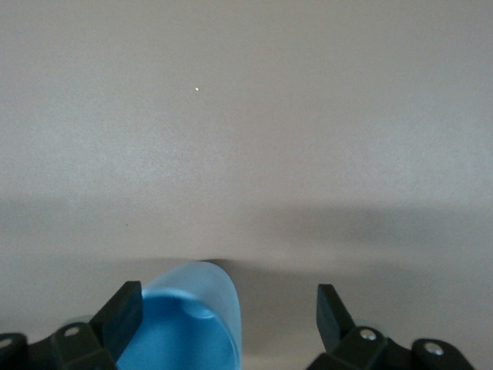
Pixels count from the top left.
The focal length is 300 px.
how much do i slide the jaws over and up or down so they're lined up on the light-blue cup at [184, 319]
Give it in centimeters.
Left 4.4 centimeters / down 5.4 centimeters.

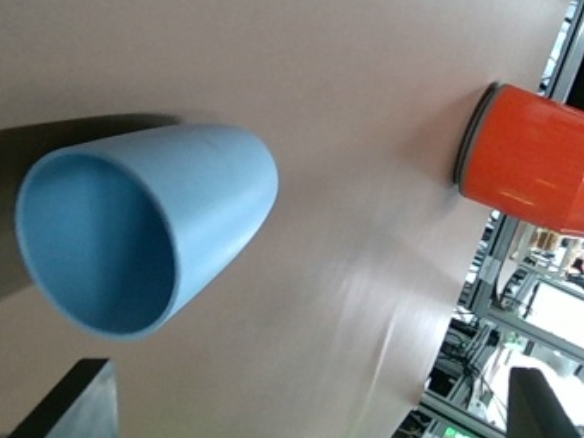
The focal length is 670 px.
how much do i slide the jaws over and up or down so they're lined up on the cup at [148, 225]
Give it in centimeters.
Left 8.8 centimeters / up 1.3 centimeters.

